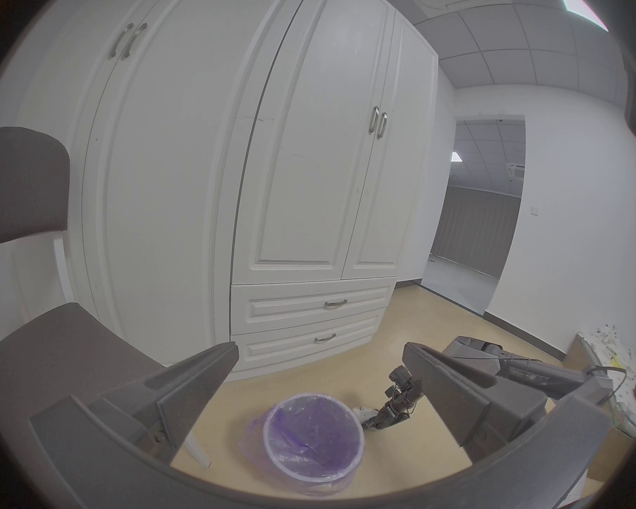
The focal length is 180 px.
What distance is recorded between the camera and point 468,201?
15.377ft

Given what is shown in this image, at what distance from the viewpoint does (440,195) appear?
2.021 m

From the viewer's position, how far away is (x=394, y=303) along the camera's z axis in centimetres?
165.9

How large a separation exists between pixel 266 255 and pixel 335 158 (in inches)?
14.14

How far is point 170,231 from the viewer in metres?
0.358

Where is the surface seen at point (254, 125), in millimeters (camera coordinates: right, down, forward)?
(-155, -316, 378)

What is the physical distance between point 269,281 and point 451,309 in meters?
2.110

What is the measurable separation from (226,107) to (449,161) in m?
2.695

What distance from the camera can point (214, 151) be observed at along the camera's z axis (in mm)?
355

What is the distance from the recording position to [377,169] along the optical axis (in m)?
0.620

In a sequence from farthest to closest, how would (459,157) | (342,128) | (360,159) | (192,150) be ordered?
(459,157)
(360,159)
(342,128)
(192,150)

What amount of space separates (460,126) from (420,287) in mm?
3235

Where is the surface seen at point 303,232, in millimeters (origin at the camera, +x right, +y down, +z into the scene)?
(-43, -66, 551)

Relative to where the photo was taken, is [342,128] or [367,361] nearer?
[342,128]

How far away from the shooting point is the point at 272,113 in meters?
0.387

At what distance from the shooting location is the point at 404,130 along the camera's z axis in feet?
2.067

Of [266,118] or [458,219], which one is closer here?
[266,118]

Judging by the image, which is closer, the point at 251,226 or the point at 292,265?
the point at 251,226

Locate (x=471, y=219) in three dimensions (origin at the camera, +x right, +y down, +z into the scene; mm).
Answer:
(4866, -1123, 4677)

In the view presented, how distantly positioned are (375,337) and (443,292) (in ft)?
5.933

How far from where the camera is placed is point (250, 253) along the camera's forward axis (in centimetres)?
48.2

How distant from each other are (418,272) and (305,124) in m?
2.371

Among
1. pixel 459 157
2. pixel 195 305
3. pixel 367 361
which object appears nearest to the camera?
pixel 195 305
